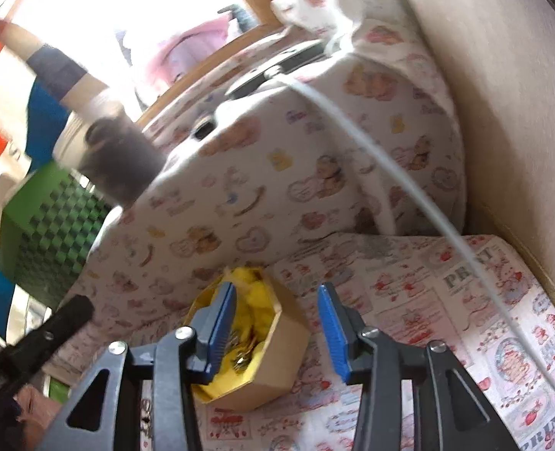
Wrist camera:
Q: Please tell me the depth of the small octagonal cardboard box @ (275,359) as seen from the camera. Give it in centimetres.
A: 13 centimetres
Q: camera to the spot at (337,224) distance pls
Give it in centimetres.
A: 23 centimetres
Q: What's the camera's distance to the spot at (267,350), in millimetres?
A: 132 millimetres
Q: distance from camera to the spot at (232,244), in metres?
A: 0.23 metres
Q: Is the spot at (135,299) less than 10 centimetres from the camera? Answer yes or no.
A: no
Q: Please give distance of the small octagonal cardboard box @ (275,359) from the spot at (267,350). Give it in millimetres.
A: 11 millimetres
